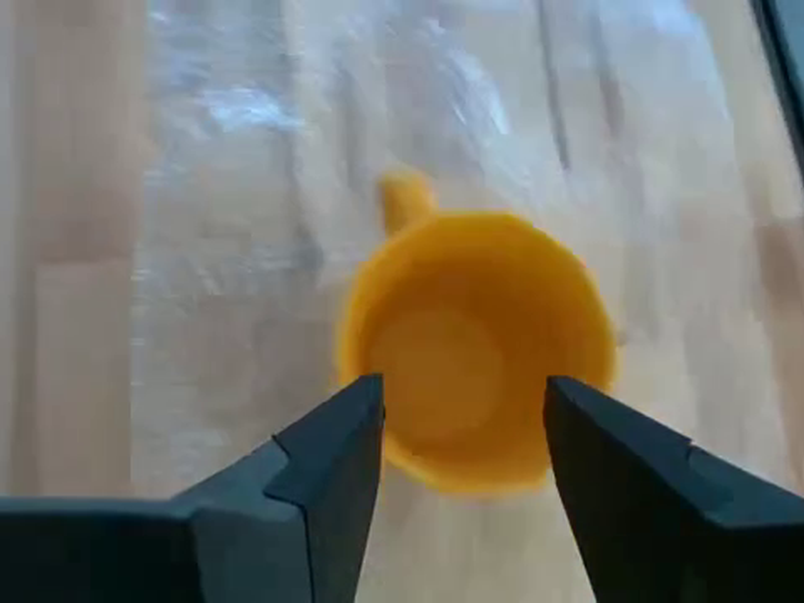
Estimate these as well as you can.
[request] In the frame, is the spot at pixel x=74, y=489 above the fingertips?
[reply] No.
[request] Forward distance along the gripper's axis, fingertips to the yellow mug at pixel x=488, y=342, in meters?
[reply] 0.134 m or so.
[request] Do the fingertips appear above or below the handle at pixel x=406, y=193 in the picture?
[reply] The fingertips appear below the handle at pixel x=406, y=193 in the picture.
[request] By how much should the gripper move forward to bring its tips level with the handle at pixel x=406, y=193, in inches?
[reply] Roughly 7.5 in.
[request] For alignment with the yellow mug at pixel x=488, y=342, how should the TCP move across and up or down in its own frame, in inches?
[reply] Aligning the claw with the yellow mug at pixel x=488, y=342 in the gripper frame takes 0.9 in right and 1.8 in down.
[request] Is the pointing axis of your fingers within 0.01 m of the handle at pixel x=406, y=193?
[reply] No
